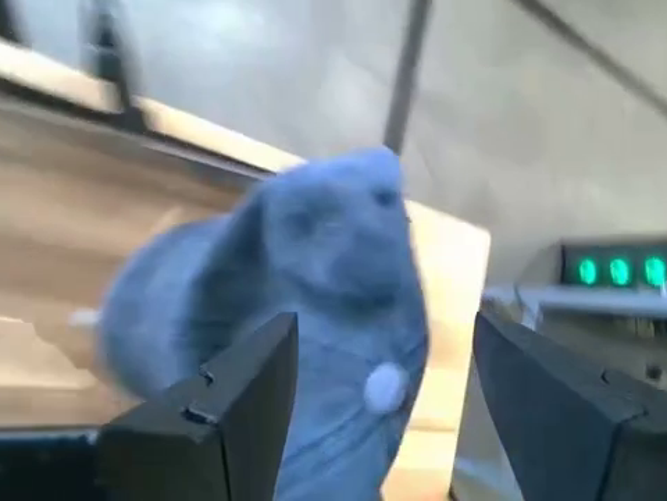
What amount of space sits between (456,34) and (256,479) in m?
1.52

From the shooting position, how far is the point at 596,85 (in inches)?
67.43

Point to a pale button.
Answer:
(385, 388)

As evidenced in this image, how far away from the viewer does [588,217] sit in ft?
5.49

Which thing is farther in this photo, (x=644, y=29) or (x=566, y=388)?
(x=644, y=29)

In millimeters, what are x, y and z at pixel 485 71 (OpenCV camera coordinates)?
(486, -569, 1418)

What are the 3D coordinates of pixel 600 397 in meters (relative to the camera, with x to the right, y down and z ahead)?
(0.039, 0.021, 0.064)

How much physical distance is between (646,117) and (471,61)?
3.448ft

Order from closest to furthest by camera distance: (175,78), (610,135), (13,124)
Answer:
(13,124) < (175,78) < (610,135)

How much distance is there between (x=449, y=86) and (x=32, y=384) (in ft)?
4.36

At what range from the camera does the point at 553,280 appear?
1568 millimetres

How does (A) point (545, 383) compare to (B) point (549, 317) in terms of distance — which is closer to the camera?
(A) point (545, 383)

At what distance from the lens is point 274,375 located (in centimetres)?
8.1

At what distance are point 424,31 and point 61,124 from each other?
4.104ft

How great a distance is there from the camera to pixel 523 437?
0.269 ft

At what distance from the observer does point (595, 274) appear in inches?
54.53

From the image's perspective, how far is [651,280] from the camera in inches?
47.11

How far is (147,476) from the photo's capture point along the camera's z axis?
4.1 cm
